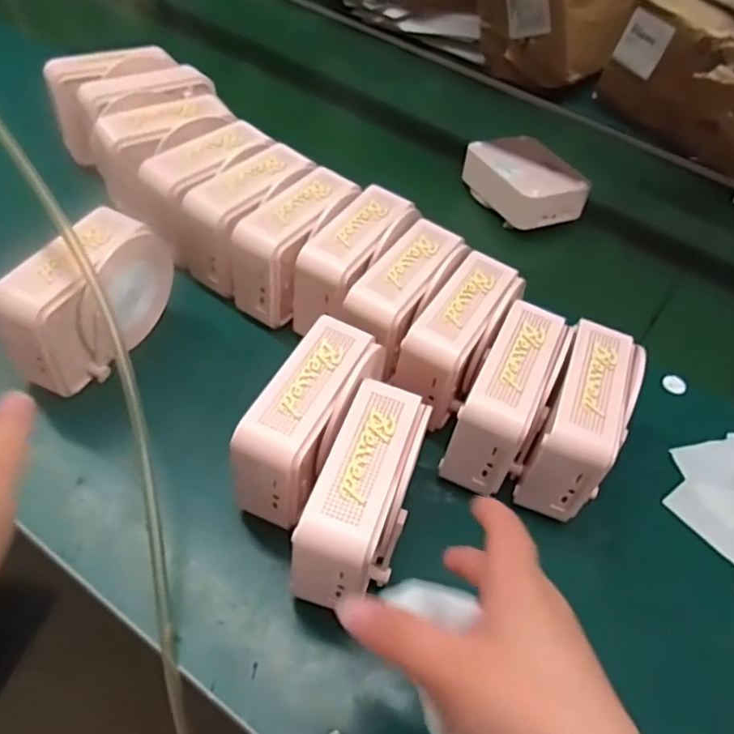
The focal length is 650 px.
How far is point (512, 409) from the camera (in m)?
0.45
